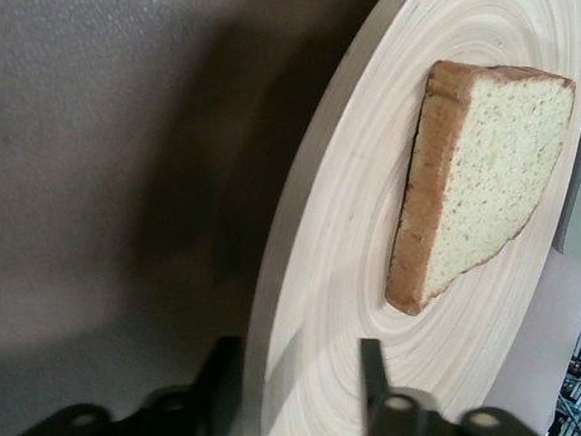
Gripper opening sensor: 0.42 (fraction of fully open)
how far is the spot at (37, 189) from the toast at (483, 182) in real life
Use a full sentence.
A straight line from the toast at (483, 182) to the spot at (37, 189) would be 184 millimeters long.

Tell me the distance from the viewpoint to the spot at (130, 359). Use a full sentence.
Looking through the camera, the spot at (130, 359) is about 150 millimeters away.

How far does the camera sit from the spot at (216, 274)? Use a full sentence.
Seen from the camera, the spot at (216, 274) lies at a depth of 165 millimeters.

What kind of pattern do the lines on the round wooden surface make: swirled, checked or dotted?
Swirled

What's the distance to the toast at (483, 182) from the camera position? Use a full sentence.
In this image, the depth of the toast at (483, 182) is roughly 223 millimeters.

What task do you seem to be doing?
You seem to be picking up or placing a slice of bread on a round wooden plate.

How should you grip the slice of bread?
Gently, without squashing it

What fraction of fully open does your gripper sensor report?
0.42 of fully open

